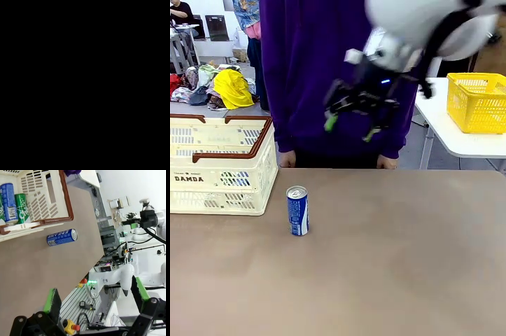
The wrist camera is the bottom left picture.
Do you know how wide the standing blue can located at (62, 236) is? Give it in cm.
5.1 cm
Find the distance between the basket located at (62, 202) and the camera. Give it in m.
0.381 m
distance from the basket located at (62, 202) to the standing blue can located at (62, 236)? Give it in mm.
181 mm
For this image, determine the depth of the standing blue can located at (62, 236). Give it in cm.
53.6 cm
